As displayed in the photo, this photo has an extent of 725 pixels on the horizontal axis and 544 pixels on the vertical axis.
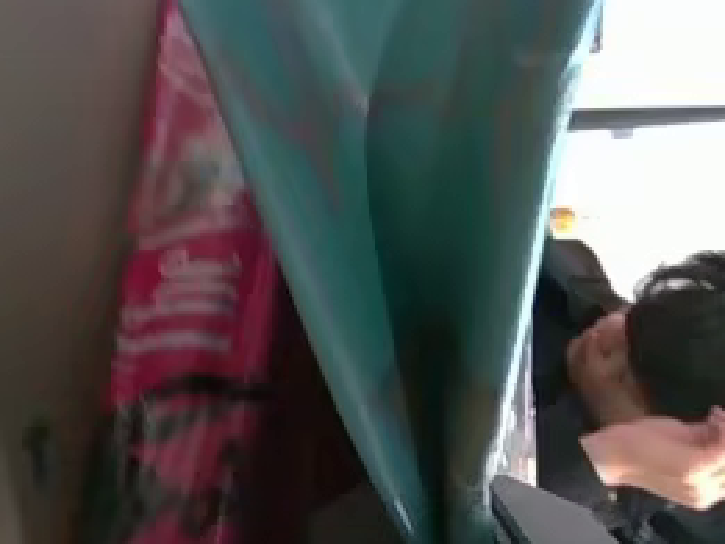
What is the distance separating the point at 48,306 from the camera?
0.121 meters

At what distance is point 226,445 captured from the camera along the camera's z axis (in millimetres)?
111

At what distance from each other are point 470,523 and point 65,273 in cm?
6.6

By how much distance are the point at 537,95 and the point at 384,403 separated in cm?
2.5

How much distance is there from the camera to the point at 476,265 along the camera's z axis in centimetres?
8.1

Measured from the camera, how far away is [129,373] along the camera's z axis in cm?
12.3

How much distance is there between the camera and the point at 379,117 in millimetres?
95

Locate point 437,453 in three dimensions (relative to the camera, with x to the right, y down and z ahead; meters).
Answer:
(0.005, 0.013, 0.079)

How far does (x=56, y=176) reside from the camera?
12.6 centimetres

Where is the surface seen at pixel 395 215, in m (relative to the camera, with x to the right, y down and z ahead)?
(0.003, -0.004, 0.089)

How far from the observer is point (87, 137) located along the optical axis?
0.134 metres

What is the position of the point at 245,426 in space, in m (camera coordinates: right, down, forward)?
(-0.012, 0.016, 0.112)

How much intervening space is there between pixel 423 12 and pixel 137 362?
52 millimetres

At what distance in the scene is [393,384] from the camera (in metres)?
0.081

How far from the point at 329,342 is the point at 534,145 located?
0.81 inches

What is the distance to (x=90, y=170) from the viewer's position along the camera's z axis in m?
0.134
